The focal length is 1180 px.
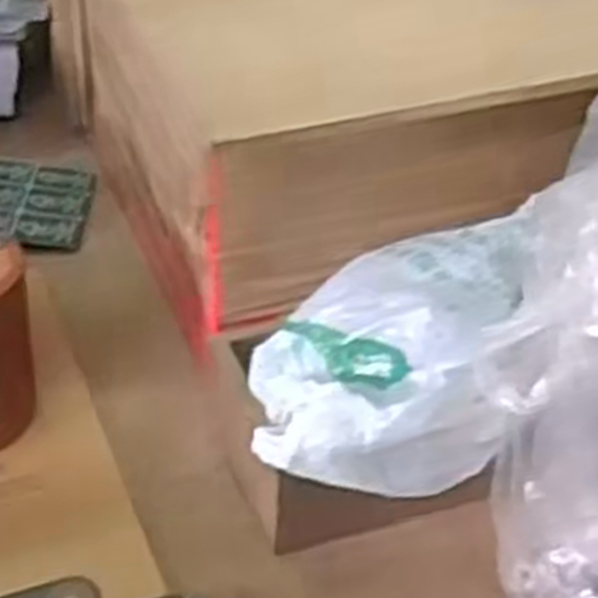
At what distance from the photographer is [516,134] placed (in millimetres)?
615

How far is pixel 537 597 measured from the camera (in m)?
0.558

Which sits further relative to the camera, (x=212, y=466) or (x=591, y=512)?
(x=212, y=466)

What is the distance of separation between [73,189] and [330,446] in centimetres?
38.9

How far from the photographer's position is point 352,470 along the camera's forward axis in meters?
0.526

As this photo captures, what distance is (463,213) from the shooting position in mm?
641

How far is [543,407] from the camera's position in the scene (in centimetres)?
49.4

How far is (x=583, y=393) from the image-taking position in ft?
1.578

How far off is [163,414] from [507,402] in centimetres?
21.6

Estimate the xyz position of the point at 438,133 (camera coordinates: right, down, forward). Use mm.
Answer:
(72, -87, 618)

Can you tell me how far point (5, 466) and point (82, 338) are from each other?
0.107 m

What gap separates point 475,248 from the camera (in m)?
0.576

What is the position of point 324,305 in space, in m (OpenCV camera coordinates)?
(0.012, 0.003, 0.571)

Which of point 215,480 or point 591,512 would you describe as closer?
point 591,512

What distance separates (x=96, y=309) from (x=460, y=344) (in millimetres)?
268

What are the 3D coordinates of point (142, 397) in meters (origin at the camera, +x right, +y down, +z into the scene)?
(-0.087, 0.055, 0.655)

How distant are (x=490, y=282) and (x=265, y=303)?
0.128m

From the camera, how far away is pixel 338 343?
558mm

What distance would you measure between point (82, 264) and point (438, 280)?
27.8 centimetres

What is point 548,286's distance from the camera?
48.4 centimetres
